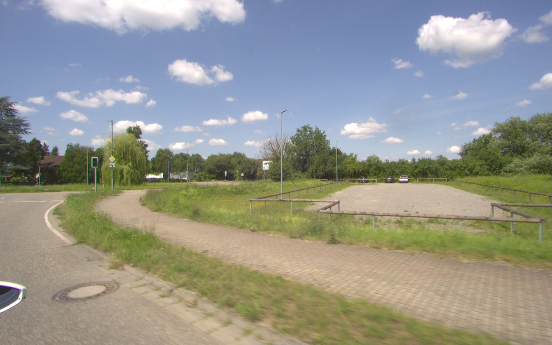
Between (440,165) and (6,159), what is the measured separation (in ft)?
288

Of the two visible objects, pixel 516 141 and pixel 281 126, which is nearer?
pixel 281 126

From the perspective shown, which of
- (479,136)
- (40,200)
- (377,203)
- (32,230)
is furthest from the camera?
(479,136)

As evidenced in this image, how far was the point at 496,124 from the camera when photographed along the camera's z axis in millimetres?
62400

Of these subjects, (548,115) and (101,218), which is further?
(548,115)

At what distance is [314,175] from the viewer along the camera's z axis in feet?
236

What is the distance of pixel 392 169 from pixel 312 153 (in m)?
21.7

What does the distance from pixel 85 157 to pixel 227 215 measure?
65302 millimetres

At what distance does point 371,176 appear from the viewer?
6800 cm

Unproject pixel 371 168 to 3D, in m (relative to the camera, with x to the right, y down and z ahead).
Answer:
(22.62, -2.20, 67.55)

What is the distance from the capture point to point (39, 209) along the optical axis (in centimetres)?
1370

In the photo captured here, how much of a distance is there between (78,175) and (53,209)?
58062 mm

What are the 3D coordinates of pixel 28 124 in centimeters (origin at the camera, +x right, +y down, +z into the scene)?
(-4953, -1029, 5639)

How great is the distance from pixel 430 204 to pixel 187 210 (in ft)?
60.4

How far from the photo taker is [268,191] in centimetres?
3657

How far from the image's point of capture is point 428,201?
24.1 metres

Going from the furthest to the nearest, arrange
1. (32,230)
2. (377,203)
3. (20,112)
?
(20,112)
(377,203)
(32,230)

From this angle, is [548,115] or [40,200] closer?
[40,200]

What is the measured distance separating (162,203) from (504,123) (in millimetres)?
75621

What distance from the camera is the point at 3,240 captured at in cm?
700

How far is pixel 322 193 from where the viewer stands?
35.1 m

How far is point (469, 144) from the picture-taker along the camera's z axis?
214ft

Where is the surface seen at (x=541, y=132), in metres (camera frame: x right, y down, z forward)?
(53.03, -8.74, 56.44)
